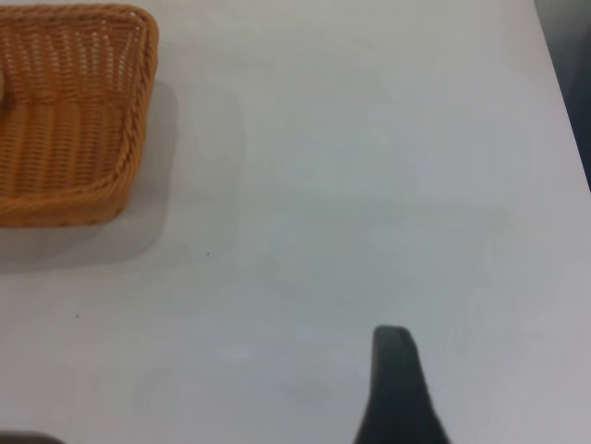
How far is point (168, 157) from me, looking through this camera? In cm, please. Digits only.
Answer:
50.4
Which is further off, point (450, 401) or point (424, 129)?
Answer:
point (424, 129)
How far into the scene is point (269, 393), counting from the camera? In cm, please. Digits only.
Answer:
40.7
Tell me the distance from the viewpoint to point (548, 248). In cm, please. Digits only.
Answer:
48.5
